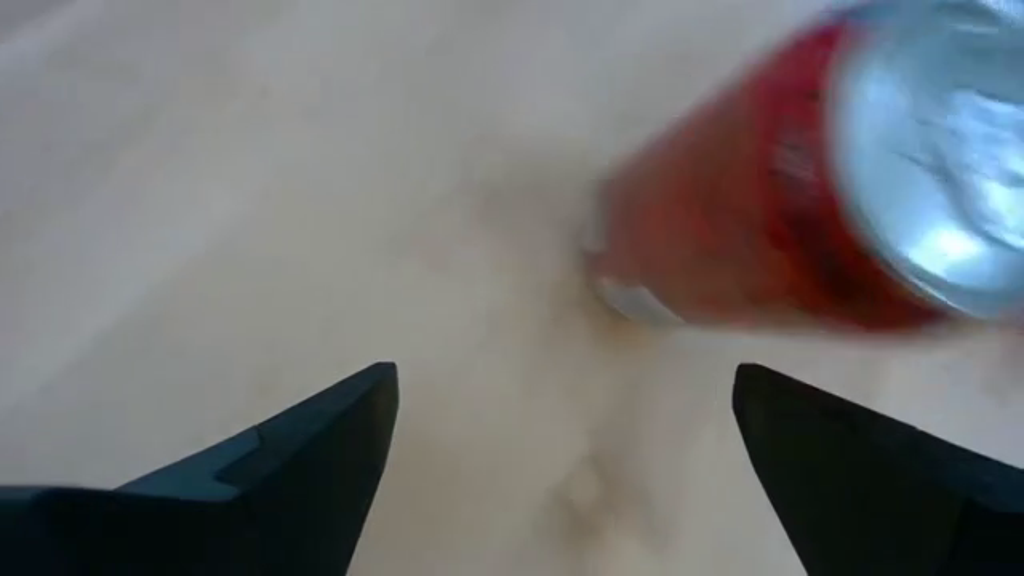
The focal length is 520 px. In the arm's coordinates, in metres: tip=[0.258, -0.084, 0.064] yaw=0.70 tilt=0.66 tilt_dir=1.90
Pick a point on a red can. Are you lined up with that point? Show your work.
Red can: at (727, 245)
Where the gripper would land if it went straight down: (489, 402)
Offset right in the picture ≈ 0.029 m
Offset up in the picture ≈ 0.027 m
Picture right, in the arm's axes = (cos(yaw), sin(yaw)) = (cos(0.70), sin(0.70)) = (0.765, 0.644)
Picture up, in the arm's axes = (-sin(yaw), cos(yaw)) = (-0.644, 0.765)
Move = offset right × picture right + offset up × picture up = 0.029 × (0.765, 0.644) + 0.027 × (-0.644, 0.765) = (0.005, 0.039) m
Target = tip + move = (0.258, -0.084) + (0.005, 0.039) = (0.263, -0.045) m
Distance to move = √(0.005² + 0.039²) = 0.039 m
Lined up (within 0.02 m)? 0.039 ≥ 0.02, so no
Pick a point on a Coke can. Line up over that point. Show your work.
Coke can: at (816, 207)
Where the gripper would land if it went straight down: (489, 402)
Offset right in the picture ≈ 0.027 m
Offset up in the picture ≈ 0.024 m
Picture right, in the arm's axes = (cos(yaw), sin(yaw)) = (cos(0.70), sin(0.70)) = (0.765, 0.644)
Picture up, in the arm's axes = (-sin(yaw), cos(yaw)) = (-0.644, 0.765)
Move = offset right × picture right + offset up × picture up = 0.027 × (0.765, 0.644) + 0.024 × (-0.644, 0.765) = (0.005, 0.036) m
Target = tip + move = (0.258, -0.084) + (0.005, 0.036) = (0.263, -0.048) m
Distance to move = √(0.005² + 0.036²) = 0.036 m
Lined up before moving (within 0.02 m)? 0.036 ≥ 0.02, so no
